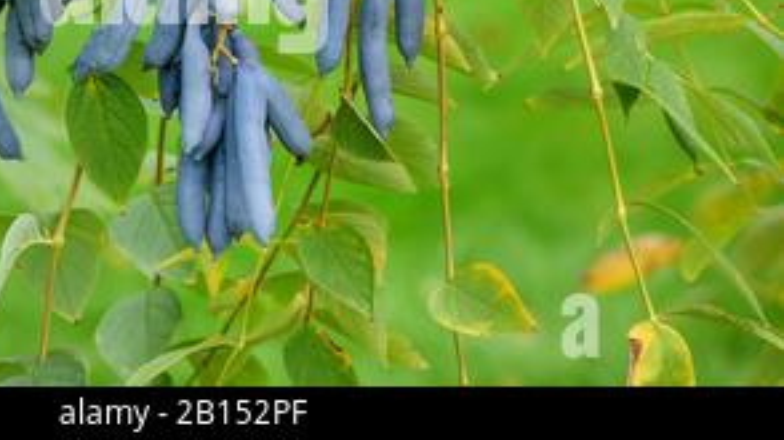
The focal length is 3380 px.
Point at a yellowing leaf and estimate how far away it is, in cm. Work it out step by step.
Location: (481, 302)
Opposite edges: (430, 294), (532, 316)
Apparent size = √((532 − 430)² + (316 − 294)²) = 104 px
True size ≈ 4.9 cm
Depth = focal length × true size ÷ apparent size = 3380 × 4.9 ÷ 104 = 159.2 cm
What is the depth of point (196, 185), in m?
1.485
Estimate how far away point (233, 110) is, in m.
1.459
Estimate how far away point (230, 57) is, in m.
1.470
